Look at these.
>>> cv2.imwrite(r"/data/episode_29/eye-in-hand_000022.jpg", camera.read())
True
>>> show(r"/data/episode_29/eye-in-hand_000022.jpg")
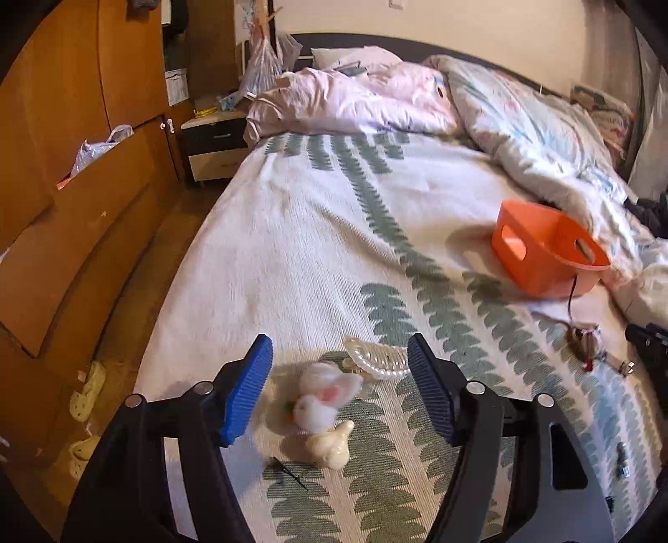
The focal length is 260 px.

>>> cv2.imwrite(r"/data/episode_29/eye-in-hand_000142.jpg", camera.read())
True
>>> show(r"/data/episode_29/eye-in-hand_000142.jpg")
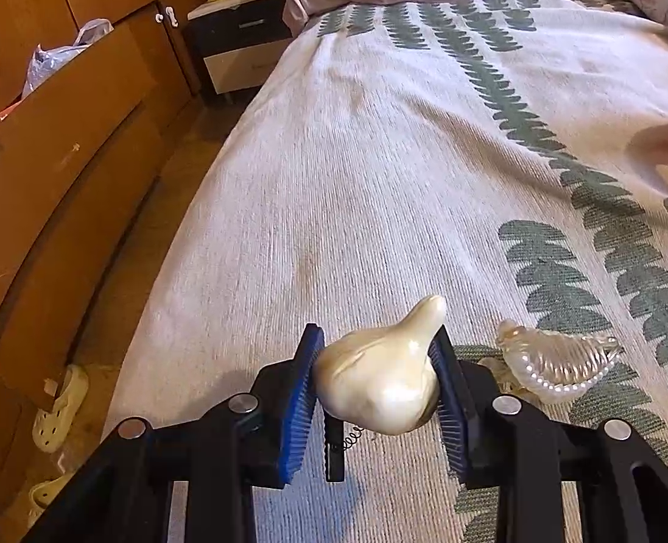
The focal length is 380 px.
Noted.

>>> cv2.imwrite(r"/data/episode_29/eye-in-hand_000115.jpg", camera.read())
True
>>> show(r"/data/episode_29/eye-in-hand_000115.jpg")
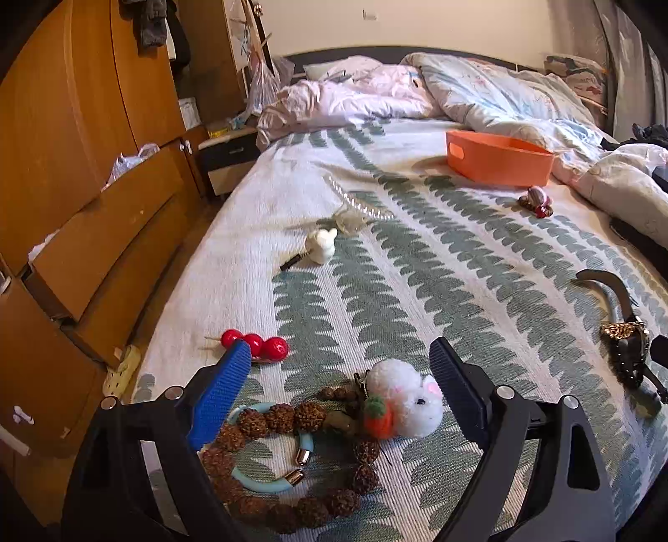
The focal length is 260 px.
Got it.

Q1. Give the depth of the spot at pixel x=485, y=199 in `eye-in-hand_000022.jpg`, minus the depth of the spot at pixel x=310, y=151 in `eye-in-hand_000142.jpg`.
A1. 144mm

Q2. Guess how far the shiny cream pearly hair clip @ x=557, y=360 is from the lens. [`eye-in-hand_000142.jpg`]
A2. About 123mm

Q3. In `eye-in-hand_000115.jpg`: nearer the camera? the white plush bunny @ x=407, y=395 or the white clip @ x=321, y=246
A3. The white plush bunny

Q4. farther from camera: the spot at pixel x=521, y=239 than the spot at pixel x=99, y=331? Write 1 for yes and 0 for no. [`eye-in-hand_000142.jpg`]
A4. 0

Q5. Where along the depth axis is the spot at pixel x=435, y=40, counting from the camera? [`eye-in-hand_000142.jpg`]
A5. About 413mm

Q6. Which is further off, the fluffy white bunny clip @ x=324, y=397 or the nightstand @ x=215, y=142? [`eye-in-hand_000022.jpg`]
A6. The nightstand

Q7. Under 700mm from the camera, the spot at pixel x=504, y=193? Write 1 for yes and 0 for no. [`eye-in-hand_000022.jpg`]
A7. 1

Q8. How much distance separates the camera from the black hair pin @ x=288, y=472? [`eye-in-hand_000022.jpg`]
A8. About 149mm

